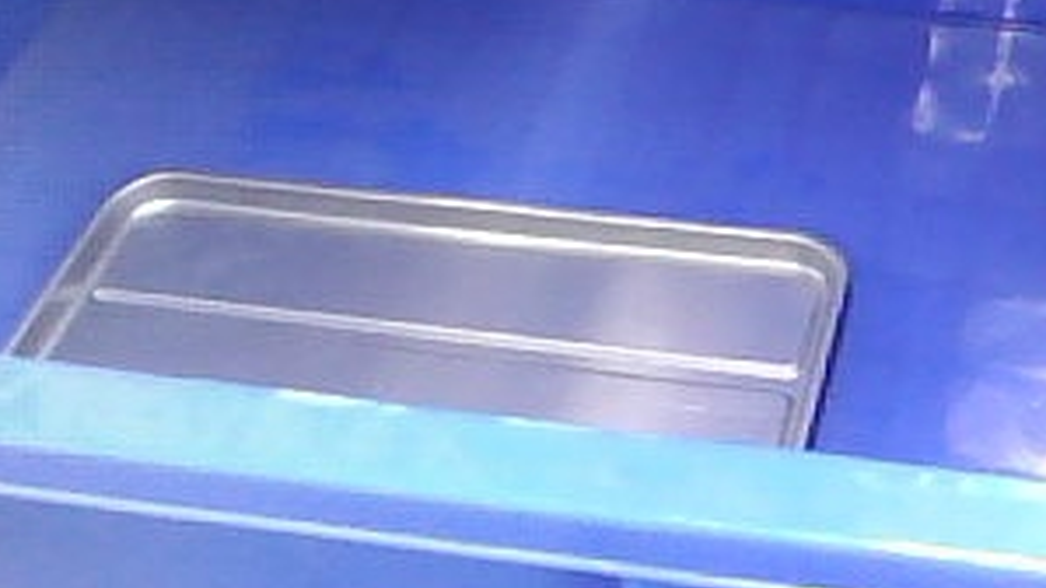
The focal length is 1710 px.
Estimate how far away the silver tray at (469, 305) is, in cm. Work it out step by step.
Actual size ≈ 23.6 cm
Edge pixels: (68, 260), (829, 346)
Apparent size = √((829 − 68)² + (346 − 260)²) = 766 px
Depth = focal length × actual size ÷ apparent size = 1710 × 23.6 ÷ 766 = 52.7 cm
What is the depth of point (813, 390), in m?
0.47
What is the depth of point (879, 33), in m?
0.59
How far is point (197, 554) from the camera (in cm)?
30.4
